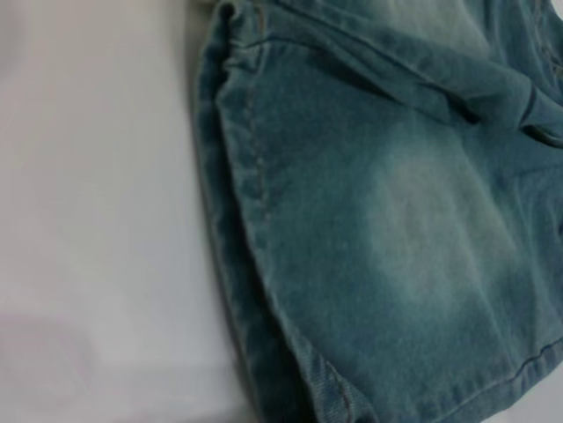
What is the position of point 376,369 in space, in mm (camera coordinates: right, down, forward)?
(41, 63, 219)

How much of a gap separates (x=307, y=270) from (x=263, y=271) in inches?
0.88

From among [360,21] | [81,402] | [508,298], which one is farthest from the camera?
[508,298]

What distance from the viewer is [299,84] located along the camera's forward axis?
204mm

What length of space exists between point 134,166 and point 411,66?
0.428 feet

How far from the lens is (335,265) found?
20.9 cm

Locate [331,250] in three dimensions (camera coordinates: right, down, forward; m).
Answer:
(0.022, 0.015, 0.208)

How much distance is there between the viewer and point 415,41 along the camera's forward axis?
0.224m

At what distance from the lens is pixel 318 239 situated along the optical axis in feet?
0.667

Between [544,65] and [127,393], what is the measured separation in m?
0.420

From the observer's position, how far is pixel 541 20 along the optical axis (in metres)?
0.442

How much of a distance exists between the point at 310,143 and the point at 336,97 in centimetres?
2.8

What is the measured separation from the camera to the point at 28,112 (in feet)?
0.435

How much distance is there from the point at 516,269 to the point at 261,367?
219mm

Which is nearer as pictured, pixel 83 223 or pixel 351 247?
pixel 83 223

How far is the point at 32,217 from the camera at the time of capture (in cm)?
13.0

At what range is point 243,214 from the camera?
0.583 ft

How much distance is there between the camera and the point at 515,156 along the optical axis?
0.348 m

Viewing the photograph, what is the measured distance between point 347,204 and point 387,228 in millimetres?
30

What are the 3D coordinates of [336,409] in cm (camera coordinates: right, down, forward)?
(2.2, 7.1, 19.4)

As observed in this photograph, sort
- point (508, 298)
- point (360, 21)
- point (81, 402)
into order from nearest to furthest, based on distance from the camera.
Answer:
point (81, 402) → point (360, 21) → point (508, 298)

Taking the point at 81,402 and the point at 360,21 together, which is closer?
the point at 81,402

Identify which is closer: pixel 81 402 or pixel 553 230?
pixel 81 402
